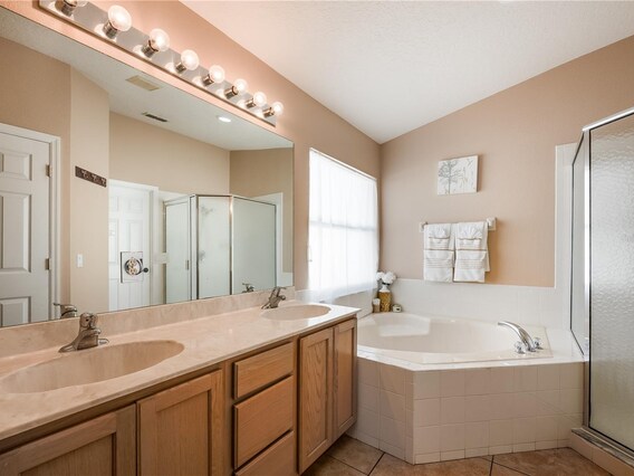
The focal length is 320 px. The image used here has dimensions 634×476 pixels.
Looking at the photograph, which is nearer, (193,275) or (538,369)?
(193,275)

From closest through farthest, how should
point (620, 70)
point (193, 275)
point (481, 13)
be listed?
point (193, 275) → point (481, 13) → point (620, 70)

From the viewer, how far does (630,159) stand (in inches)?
72.1

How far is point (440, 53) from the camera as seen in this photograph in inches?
87.6

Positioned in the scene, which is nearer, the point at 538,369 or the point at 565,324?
the point at 538,369

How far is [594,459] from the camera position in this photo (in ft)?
6.13

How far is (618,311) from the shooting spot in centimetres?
184

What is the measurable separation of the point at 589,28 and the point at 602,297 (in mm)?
1862

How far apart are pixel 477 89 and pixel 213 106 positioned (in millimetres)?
2358

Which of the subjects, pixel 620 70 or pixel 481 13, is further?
pixel 620 70

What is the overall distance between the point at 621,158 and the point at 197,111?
2362 millimetres

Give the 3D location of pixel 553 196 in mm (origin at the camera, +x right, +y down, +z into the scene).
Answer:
(1953, -348, 2746)

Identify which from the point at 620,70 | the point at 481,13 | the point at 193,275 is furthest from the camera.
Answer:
the point at 620,70

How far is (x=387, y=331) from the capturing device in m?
3.14

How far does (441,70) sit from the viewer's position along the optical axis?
2.45 metres

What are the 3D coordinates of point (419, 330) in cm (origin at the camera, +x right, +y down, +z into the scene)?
(97, 88, 311)

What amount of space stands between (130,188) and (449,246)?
8.95 feet

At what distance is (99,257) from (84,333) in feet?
0.99

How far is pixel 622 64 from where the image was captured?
2532 millimetres

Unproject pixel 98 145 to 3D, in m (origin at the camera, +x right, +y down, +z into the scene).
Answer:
(-0.87, -0.37, 1.24)

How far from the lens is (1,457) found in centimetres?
61

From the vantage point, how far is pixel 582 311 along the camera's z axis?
7.59 ft

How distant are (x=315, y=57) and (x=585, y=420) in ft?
9.19
